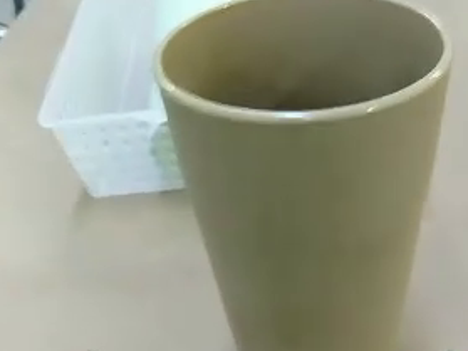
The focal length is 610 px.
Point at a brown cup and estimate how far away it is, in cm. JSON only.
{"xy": [269, 66], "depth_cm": 20.9}
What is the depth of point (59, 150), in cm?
43.7
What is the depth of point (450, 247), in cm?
32.5
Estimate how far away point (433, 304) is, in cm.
29.5
